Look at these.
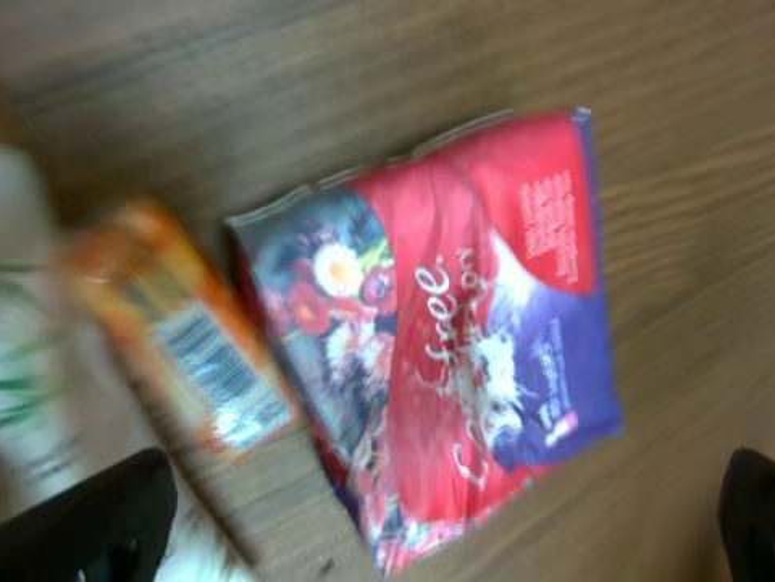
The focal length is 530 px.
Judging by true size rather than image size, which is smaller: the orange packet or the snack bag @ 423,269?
orange packet
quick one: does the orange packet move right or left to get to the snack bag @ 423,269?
right
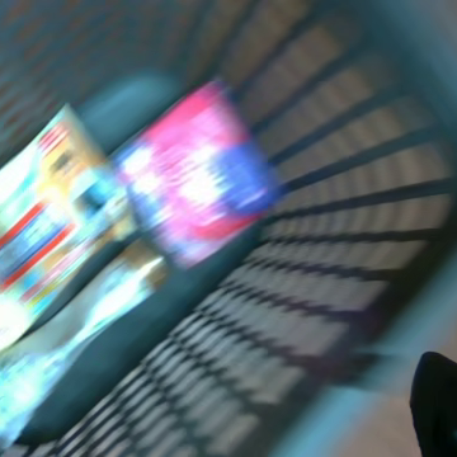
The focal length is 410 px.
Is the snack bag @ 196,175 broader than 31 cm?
no
